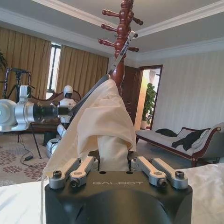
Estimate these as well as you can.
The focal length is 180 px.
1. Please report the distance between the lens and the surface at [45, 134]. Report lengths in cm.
323.0
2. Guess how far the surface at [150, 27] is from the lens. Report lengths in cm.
388.9
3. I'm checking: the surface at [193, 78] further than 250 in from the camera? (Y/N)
N
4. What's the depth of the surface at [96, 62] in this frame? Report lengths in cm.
571.0
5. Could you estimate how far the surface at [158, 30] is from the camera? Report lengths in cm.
370.1
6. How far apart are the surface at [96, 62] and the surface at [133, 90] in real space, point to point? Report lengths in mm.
1456
